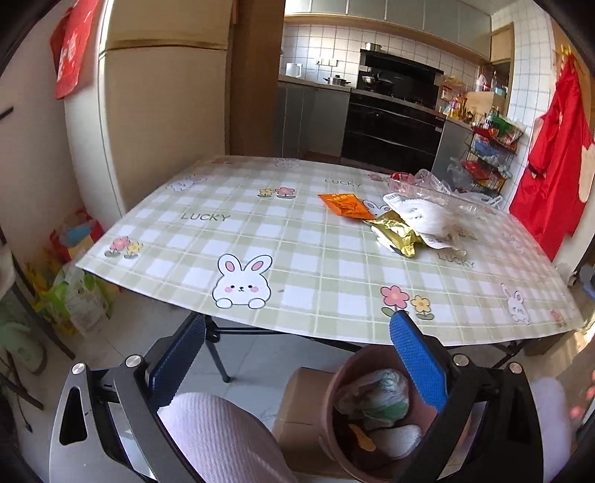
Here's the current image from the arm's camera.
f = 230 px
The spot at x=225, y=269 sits 11.6 inches from the camera.
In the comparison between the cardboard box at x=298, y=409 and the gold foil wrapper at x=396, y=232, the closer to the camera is the gold foil wrapper.
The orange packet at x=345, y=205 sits 17.3 inches from the camera.
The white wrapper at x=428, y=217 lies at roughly 12.1 inches from the camera.
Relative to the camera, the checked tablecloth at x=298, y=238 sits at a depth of 14.2 inches.
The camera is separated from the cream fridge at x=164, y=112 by 18.4 inches.
